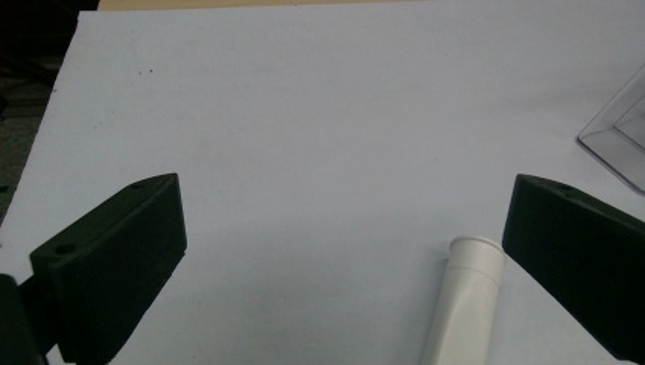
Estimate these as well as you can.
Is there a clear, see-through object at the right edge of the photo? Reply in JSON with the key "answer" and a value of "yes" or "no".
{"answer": "yes"}
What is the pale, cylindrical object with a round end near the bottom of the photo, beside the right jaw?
A white tube
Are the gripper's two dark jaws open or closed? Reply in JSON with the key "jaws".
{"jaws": "open"}
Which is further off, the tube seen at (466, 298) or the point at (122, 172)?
the point at (122, 172)
